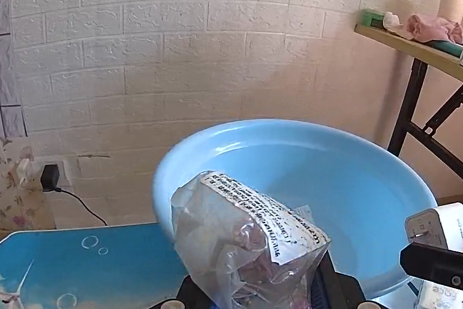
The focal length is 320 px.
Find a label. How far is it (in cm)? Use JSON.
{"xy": [293, 237], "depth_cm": 9.5}
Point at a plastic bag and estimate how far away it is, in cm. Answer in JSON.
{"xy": [245, 249], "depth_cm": 8.8}
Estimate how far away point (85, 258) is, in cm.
27.5
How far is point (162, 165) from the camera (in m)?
0.26
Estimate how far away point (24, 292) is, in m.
0.22
